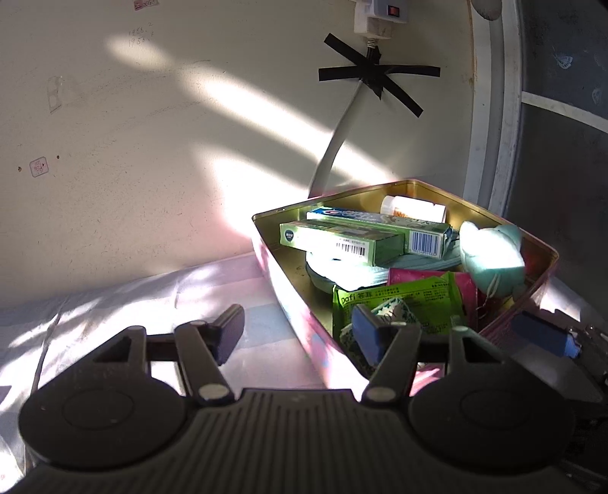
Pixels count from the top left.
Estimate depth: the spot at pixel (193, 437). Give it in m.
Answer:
~0.04 meters
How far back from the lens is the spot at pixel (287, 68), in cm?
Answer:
~32 centimeters
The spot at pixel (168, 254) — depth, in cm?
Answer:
~39 centimeters
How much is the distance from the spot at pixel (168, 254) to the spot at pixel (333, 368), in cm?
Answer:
~31 centimeters
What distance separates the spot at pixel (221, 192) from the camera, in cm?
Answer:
~38 centimeters
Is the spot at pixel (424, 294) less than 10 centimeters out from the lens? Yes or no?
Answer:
no
